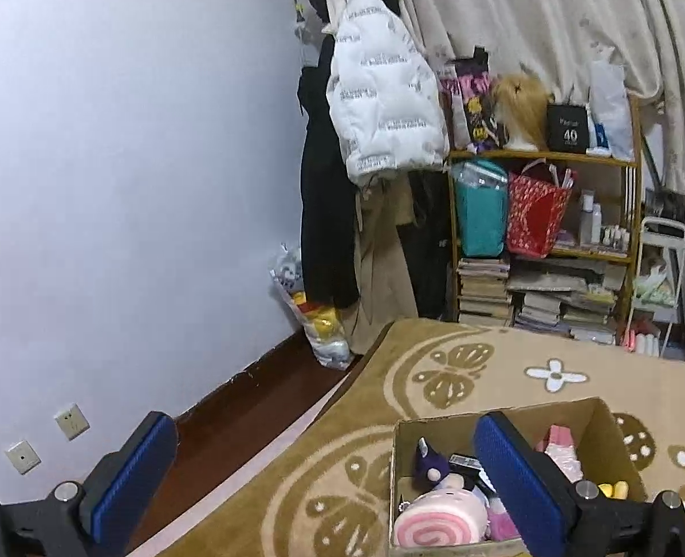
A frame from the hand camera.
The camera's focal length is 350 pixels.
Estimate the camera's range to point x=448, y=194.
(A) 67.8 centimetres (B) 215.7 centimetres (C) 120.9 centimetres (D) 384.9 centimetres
C
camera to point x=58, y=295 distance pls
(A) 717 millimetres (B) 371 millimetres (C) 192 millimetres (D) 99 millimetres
A
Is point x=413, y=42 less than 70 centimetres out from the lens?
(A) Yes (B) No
B
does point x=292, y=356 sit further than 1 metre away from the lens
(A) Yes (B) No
A
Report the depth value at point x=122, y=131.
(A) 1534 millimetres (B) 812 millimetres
B
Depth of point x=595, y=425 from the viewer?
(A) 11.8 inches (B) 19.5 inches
A
